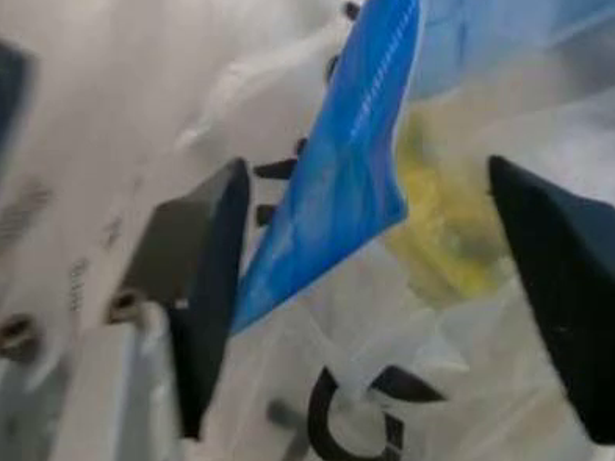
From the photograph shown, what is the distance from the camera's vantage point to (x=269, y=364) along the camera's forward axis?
0.266m

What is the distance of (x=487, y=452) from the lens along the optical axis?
19.7cm

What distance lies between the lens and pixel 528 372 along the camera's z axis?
0.636 ft

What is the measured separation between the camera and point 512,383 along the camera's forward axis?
197 millimetres

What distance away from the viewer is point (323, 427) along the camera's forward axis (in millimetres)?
242

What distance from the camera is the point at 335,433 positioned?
237 millimetres

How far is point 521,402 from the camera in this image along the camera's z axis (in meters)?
0.192

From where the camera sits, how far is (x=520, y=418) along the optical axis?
0.191 metres

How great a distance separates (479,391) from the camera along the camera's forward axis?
20.3cm
